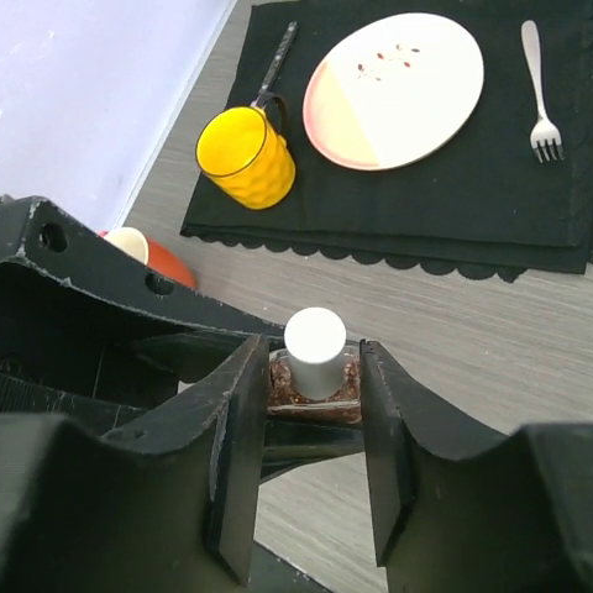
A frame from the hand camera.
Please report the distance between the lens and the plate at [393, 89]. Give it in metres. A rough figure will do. 0.55 m
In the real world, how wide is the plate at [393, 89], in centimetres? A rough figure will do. 21 cm
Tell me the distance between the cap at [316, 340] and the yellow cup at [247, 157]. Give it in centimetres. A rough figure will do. 44 cm
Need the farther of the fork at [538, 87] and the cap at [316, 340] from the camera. the fork
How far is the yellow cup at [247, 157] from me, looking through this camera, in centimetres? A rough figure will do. 52 cm
